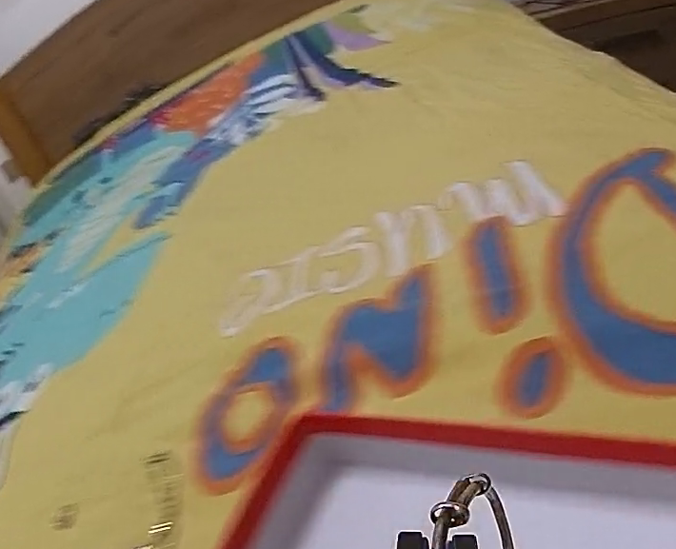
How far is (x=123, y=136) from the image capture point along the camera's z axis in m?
1.436

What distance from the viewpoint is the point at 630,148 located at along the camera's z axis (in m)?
0.414

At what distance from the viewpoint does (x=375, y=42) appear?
1138 millimetres

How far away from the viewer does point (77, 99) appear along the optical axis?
1709 millimetres

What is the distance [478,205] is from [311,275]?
139mm

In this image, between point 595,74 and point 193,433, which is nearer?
point 193,433

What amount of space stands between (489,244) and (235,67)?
1.137 metres

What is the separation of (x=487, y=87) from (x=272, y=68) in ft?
2.273

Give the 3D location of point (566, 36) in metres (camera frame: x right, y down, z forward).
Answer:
(0.525, -0.614, 1.296)

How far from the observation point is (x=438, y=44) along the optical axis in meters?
1.005

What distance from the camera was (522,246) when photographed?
359 mm

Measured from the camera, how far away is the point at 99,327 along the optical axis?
0.625 m

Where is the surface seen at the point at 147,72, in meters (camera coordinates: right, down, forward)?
(-0.592, -0.634, 1.670)

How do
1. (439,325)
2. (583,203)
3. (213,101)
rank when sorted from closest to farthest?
1. (439,325)
2. (583,203)
3. (213,101)

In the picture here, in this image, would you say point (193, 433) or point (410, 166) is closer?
point (193, 433)

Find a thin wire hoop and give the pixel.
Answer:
(493,531)

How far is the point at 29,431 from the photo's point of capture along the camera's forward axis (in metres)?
0.515

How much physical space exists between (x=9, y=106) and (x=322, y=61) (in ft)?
3.930
